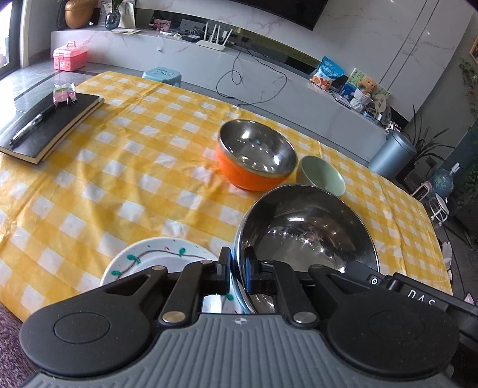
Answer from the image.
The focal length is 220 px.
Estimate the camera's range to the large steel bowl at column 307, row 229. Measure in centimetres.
around 19.1 cm
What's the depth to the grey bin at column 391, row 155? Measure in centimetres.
around 127.8 cm
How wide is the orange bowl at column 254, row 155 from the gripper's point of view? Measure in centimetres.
around 10.9 cm
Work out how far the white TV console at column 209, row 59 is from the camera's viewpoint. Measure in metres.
around 1.215 m
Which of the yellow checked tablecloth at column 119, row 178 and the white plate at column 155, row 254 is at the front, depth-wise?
the white plate
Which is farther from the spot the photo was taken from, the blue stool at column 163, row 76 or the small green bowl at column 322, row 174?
the blue stool
